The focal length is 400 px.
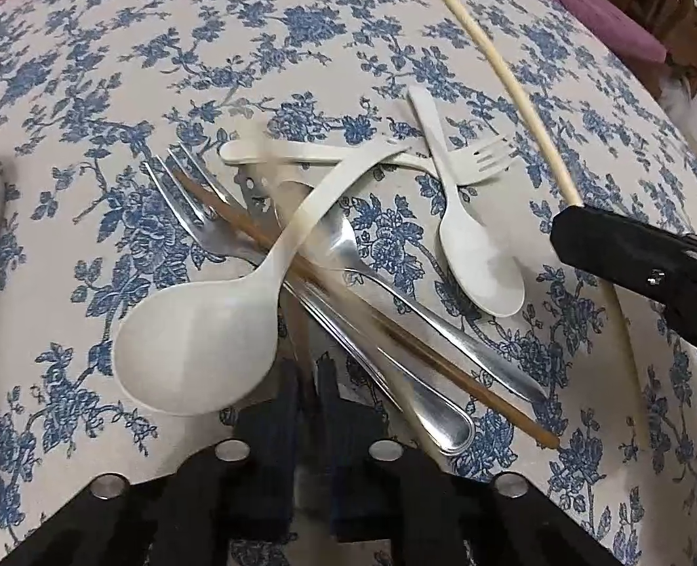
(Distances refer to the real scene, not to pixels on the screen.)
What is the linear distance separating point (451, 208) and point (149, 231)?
5.56 inches

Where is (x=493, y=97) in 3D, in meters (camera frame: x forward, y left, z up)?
(0.243, -0.102, 0.125)

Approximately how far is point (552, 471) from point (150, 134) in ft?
0.841

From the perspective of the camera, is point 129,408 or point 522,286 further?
point 522,286

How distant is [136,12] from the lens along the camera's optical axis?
254 millimetres

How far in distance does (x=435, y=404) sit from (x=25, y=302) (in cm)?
18.4

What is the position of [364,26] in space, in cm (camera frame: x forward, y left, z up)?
(26.4, -1.7, 19.5)

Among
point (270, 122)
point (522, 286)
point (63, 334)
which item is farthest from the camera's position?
point (270, 122)

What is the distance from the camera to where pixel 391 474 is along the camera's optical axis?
2.92 inches

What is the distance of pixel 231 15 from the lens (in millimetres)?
256

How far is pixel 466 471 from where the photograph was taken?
13.9cm

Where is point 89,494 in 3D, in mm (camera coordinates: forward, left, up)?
(58, 49, -42)

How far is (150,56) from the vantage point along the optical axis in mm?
224

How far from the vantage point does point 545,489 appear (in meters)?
0.138

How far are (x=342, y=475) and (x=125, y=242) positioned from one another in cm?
14.2

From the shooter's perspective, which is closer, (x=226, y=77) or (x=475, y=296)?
(x=475, y=296)

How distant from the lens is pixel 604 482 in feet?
0.461

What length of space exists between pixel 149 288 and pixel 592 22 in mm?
967

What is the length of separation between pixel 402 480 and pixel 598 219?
91 mm

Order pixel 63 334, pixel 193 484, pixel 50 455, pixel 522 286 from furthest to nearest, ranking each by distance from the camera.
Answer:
pixel 522 286 → pixel 63 334 → pixel 50 455 → pixel 193 484

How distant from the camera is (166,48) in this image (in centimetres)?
23.0

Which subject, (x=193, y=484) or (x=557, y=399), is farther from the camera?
(x=557, y=399)

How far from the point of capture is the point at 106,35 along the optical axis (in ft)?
0.775
